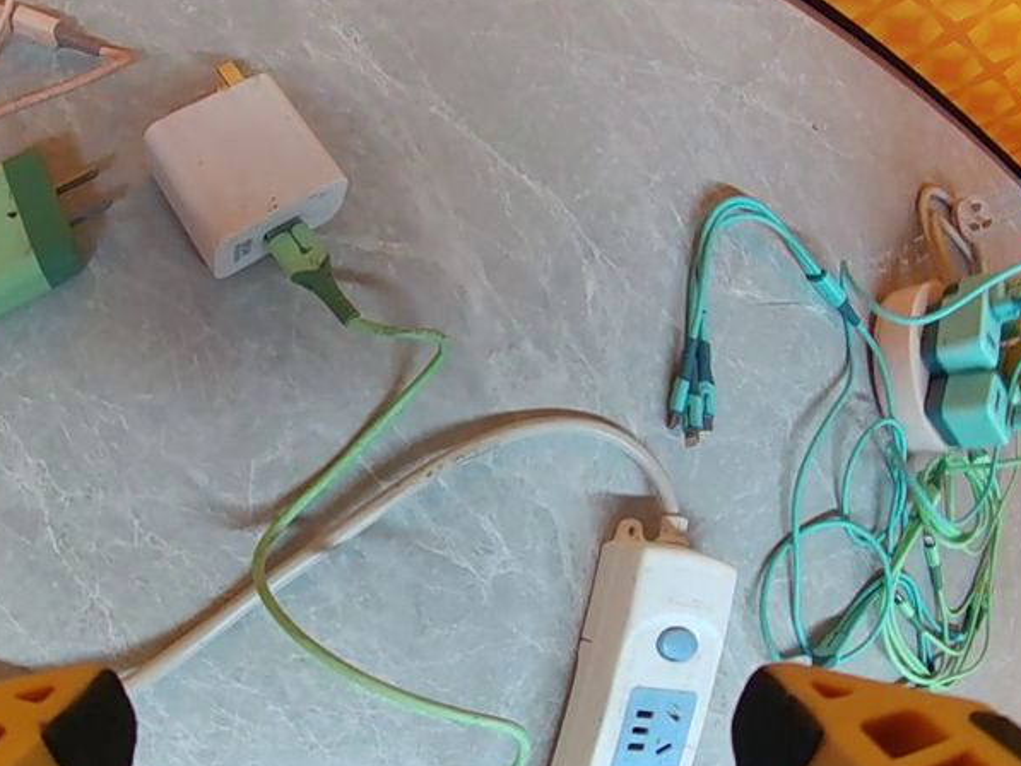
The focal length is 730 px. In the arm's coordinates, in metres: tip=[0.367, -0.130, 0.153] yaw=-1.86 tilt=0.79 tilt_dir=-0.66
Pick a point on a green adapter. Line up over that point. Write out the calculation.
Green adapter: pixel (2, 236)
Where the gripper would land: (273, 598)
Offset right in the image ≈ -0.094 m
Offset up in the image ≈ 0.102 m
Image right, in the arm's axes = (cos(yaw), sin(yaw)) = (cos(-1.86), sin(-1.86)) = (-0.285, -0.958)
Image up, in the arm's axes = (-sin(yaw), cos(yaw)) = (0.958, -0.285)
Move = offset right * image right + offset up * image up = -0.094 * (-0.285, -0.958) + 0.102 * (0.958, -0.285) = (0.125, 0.061) m
Target = tip + move = (0.367, -0.130) + (0.125, 0.061) = (0.492, -0.069) m
Distance to move = sqrt(0.125^2 + 0.061^2) = 0.139 m
Lined up before moving (within 0.02 m)? 0.139 >= 0.02, so no
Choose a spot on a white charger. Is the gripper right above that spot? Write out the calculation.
White charger: pixel (245, 175)
Where the gripper would land: (273, 598)
Offset right in the image ≈ -0.020 m
Offset up in the image ≈ 0.130 m
Image right, in the arm's axes = (cos(yaw), sin(yaw)) = (cos(-1.86), sin(-1.86)) = (-0.285, -0.958)
Image up, in the arm's axes = (-sin(yaw), cos(yaw)) = (0.958, -0.285)
Move = offset right * image right + offset up * image up = -0.020 * (-0.285, -0.958) + 0.130 * (0.958, -0.285) = (0.130, -0.018) m
Target = tip + move = (0.367, -0.130) + (0.130, -0.018) = (0.497, -0.148) m
Distance to move = sqrt(0.130^2 + (-0.018)^2) = 0.131 m
Lined up (within 0.02 m)? 0.131 >= 0.02, so no
